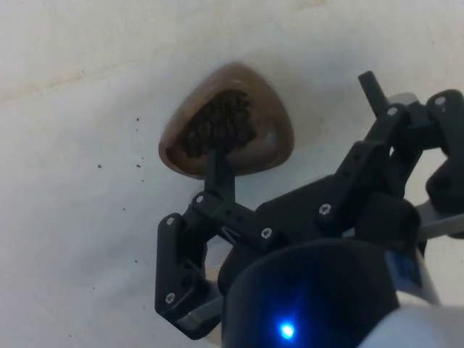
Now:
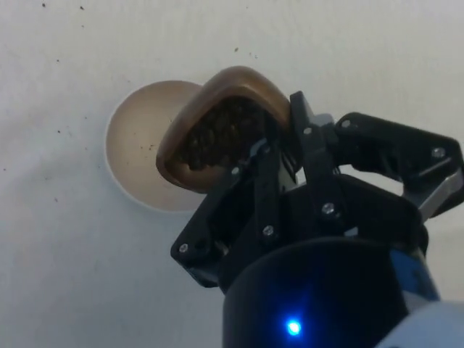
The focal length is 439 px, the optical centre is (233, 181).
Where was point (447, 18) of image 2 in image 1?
out of view
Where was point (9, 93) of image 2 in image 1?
[83, 235]
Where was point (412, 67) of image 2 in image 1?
out of view
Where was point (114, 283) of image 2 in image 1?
out of view
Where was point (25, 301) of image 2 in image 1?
out of view
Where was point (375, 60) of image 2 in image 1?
out of view
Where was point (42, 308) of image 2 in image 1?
out of view
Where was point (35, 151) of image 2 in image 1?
[117, 275]
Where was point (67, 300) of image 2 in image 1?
out of view
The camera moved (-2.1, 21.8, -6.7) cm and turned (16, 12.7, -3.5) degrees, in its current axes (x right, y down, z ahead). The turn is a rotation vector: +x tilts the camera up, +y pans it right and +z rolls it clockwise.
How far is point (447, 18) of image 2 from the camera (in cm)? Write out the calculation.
In image 1: out of view, so can't triangulate
Estimated depth ≈ 39.3 cm
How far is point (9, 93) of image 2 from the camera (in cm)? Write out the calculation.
In image 1: (83, 235)
Lens distortion: small
Without the rotation = (83, 235) rotated by (-16, -12.7, 3.5) degrees = (-64, 368)
Disparity in y = 368 - 93 = 275 px
Pixels from centre = 368 - 181 = 187 px
Depth = (focal length × move down - pixels from centre × move ahead) / disparity = (439 × 21.8 - 187 × (-6.7)) / 275 = (9570.2 - (-1252.9)) / 275 = 10823.1 / 275 = 39.4 cm
